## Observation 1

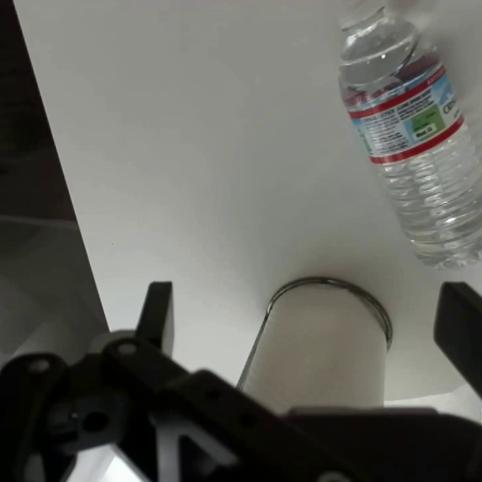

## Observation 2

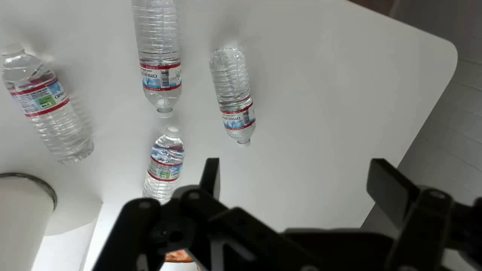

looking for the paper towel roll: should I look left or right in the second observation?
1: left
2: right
1
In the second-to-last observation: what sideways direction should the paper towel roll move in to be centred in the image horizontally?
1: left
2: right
1
